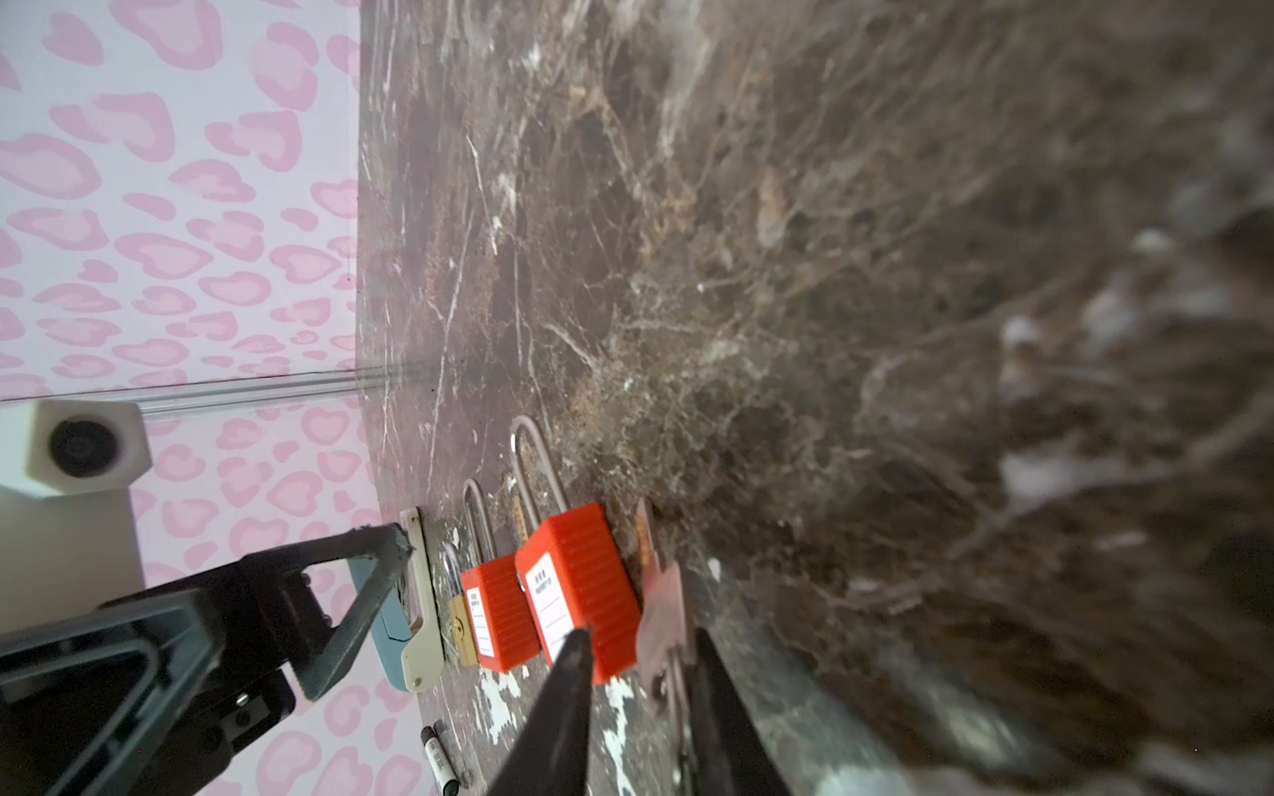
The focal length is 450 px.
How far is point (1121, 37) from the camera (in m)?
0.047
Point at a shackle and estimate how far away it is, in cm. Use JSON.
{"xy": [524, 421], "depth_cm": 18.9}
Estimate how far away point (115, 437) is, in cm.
17.3
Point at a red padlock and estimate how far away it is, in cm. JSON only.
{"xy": [572, 573], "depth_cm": 13.1}
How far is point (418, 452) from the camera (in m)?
0.401
